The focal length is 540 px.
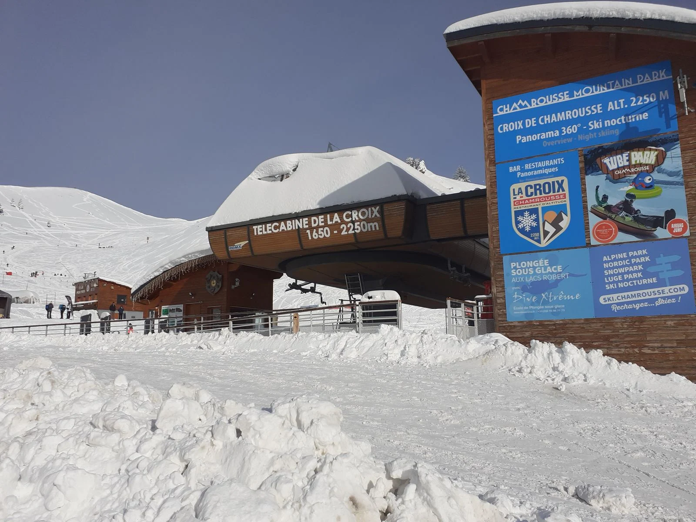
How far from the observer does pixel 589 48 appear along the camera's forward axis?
13633 millimetres

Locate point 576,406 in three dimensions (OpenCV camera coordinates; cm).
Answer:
(367, 234, 869)

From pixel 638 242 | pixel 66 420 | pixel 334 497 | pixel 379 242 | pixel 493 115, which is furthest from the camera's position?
pixel 379 242

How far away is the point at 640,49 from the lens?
12977 millimetres

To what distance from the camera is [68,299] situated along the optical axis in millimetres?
44438

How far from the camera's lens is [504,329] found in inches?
539

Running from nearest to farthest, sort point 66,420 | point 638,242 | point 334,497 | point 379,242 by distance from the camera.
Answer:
point 334,497 → point 66,420 → point 638,242 → point 379,242

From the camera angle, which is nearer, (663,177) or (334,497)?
(334,497)

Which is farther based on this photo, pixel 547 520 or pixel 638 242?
pixel 638 242

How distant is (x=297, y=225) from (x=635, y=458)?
1640 centimetres

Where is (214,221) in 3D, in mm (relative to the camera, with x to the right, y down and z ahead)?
(-5939, -1767, 23953)

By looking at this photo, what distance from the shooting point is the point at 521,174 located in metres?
14.0

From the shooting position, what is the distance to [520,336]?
1351 centimetres

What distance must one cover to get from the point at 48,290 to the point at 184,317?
5368 cm

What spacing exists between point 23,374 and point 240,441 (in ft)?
15.1

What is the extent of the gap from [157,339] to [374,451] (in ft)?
52.9

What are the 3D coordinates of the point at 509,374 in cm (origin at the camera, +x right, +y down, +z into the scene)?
(320, 224, 1067)

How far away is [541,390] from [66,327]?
32010 millimetres

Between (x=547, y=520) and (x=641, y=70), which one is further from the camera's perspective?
(x=641, y=70)

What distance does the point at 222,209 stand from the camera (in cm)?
2395

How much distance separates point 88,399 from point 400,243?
15.4 meters

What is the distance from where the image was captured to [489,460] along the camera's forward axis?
19.2ft

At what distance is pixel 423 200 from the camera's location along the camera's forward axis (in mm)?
19516
